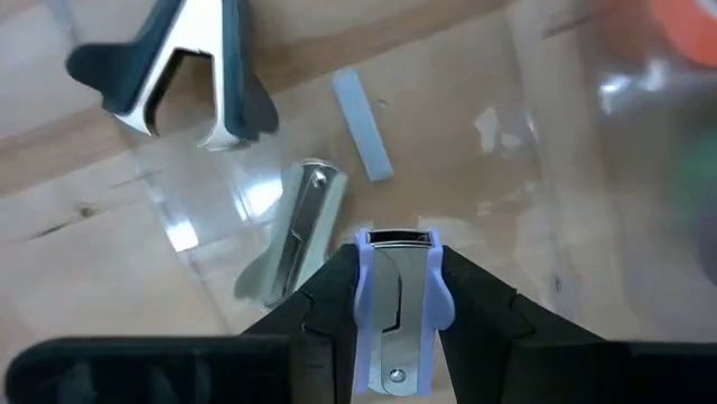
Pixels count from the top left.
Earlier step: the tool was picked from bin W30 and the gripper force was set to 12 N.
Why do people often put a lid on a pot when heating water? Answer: A lid keeps heat in, so the water boils faster.
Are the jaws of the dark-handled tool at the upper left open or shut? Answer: Its jaws are open.
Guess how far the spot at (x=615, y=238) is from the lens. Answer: 5.3 in
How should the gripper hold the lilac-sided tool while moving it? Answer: Gently but firmly by its sides
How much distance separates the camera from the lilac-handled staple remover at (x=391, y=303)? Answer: 3.8 in
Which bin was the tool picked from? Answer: Bin W30
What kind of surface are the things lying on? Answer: They are on a light wooden surface with visible grain and knots.
